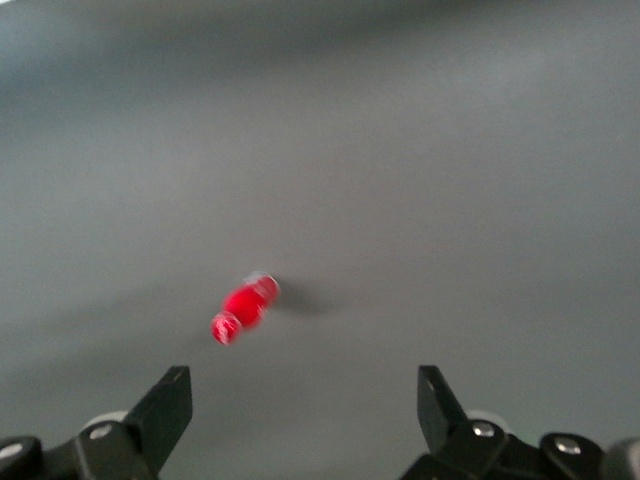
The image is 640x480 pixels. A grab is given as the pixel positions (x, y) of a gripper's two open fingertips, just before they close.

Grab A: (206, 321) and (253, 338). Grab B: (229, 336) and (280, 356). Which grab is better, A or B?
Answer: A

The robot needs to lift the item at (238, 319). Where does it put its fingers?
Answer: [[218, 304], [250, 336]]

